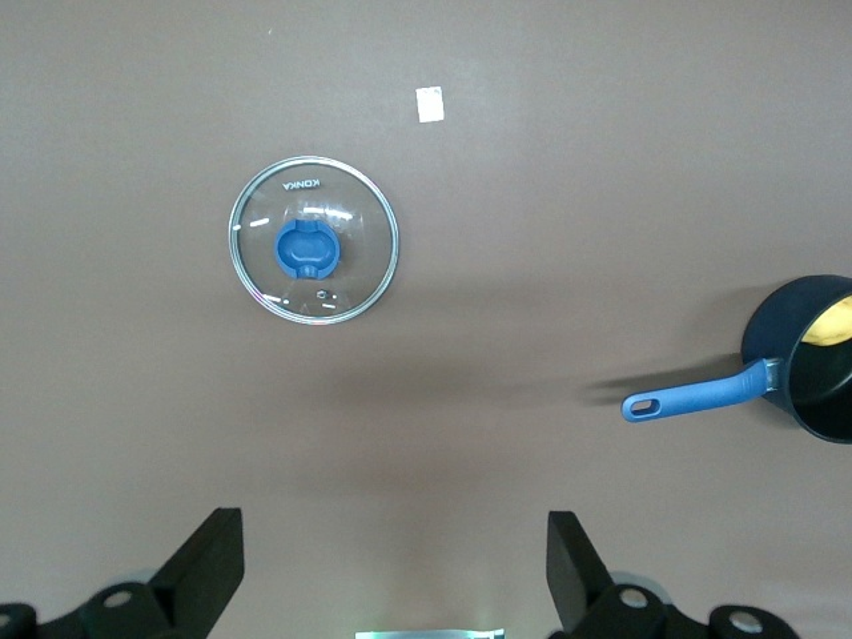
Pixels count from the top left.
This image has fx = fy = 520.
So how far away from us is the blue knob in this picture? Use cm.

48.0 cm

Before the grasp: does the blue knob fit within a 2.5 cm grip aperture?

nope

